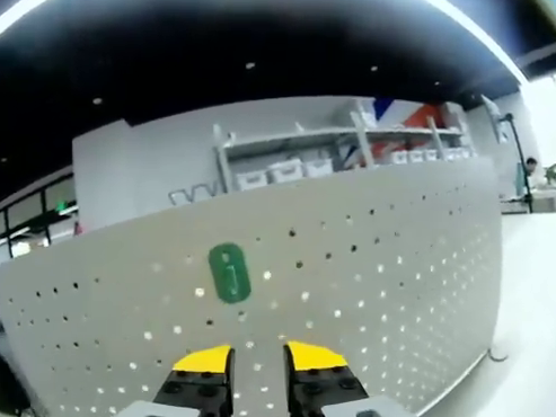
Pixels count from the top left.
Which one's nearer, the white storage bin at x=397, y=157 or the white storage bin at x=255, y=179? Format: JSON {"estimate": "white storage bin at x=255, y=179"}
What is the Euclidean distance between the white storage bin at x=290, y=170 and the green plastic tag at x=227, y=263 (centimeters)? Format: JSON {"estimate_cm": 201}
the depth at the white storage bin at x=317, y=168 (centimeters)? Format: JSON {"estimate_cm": 222}
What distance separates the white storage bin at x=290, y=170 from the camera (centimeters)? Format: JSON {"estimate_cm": 207}
